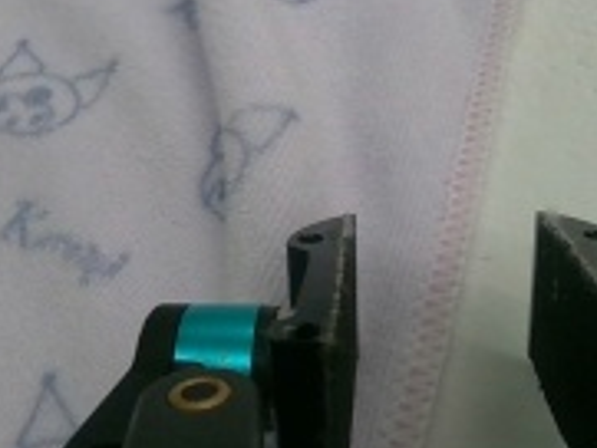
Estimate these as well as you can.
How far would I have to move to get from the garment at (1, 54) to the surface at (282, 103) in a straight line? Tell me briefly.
The 3D distance between the garment at (1, 54) and the surface at (282, 103) comes to 6.9 cm.
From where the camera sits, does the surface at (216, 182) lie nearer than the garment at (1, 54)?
yes
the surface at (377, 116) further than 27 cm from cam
no
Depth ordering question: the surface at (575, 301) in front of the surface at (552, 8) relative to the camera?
yes
